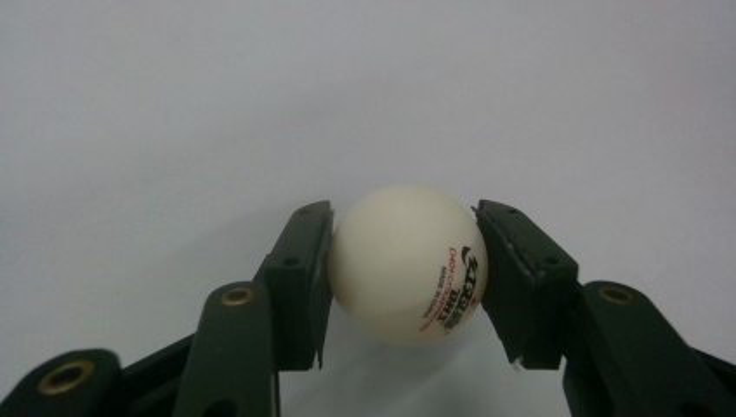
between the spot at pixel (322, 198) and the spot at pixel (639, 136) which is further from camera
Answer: spot at pixel (639, 136)
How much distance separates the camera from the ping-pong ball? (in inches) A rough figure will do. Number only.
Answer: 3
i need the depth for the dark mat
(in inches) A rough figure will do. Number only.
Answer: dark mat not found
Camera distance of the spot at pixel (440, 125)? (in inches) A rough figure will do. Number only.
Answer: 7
